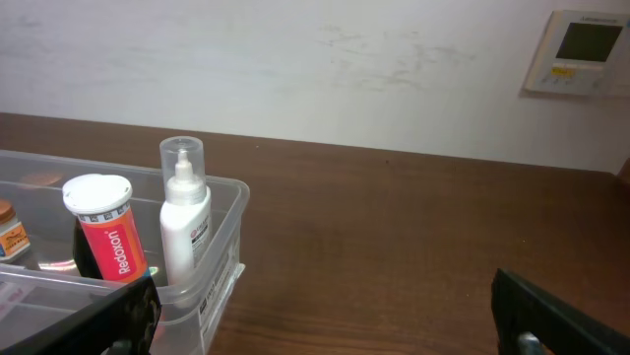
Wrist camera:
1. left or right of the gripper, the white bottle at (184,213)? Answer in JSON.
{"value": "left"}
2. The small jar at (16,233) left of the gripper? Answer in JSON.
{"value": true}
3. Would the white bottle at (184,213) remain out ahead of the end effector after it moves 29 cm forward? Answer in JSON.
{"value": false}
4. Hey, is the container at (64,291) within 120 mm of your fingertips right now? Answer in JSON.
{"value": false}
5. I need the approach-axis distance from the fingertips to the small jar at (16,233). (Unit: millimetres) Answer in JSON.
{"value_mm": 178}
